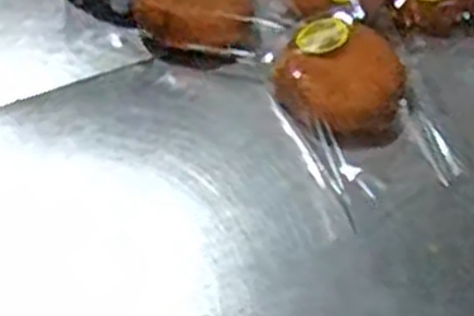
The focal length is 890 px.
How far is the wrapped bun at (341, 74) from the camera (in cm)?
70.1
